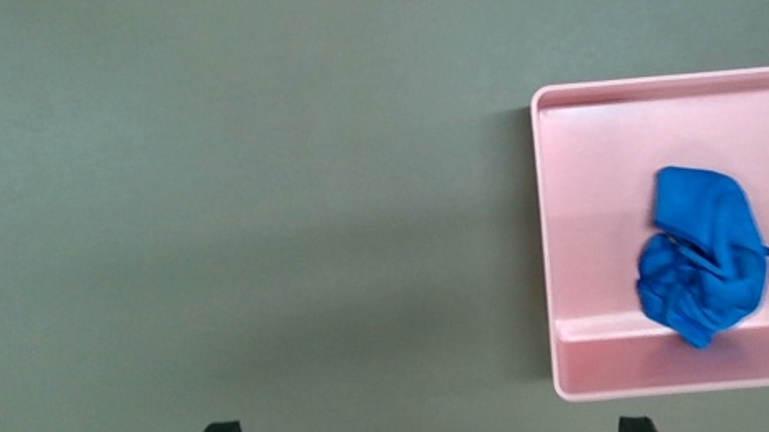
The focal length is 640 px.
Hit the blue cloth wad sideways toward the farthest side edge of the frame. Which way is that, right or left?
Left.

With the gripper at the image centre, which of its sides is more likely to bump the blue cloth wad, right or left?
Right.

